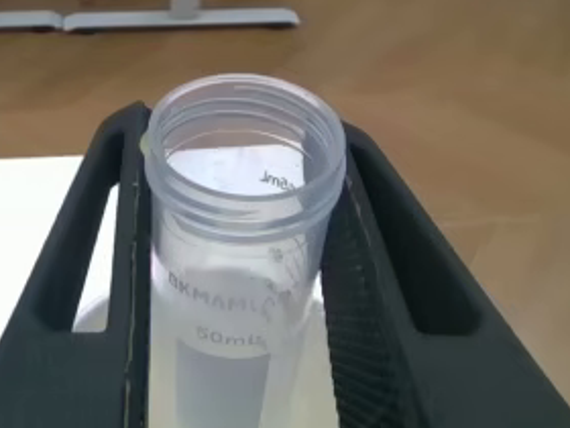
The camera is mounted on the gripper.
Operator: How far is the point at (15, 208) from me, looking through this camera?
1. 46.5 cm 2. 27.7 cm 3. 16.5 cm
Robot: 2. 27.7 cm
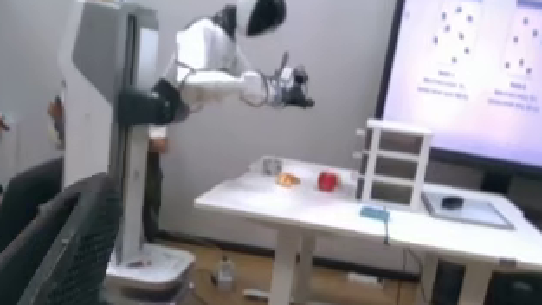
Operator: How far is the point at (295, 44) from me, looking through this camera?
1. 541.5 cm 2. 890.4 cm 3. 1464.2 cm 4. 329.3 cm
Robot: 4. 329.3 cm
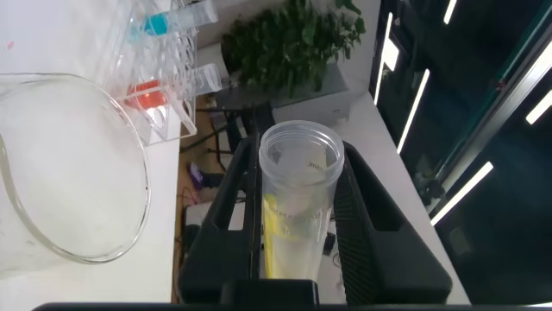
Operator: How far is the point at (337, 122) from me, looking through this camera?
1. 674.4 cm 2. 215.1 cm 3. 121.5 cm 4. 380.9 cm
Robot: 4. 380.9 cm
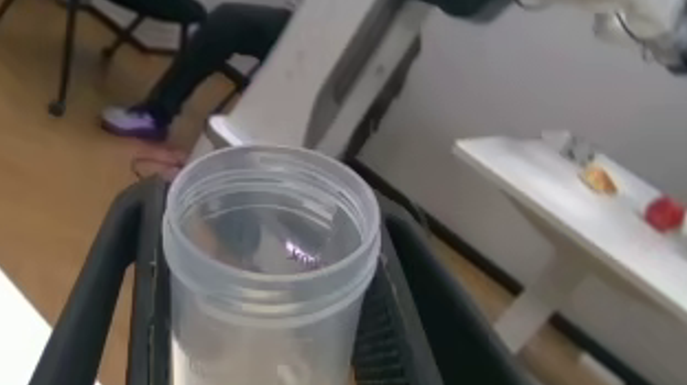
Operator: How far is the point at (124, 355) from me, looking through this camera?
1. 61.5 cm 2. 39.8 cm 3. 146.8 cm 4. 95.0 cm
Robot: 3. 146.8 cm
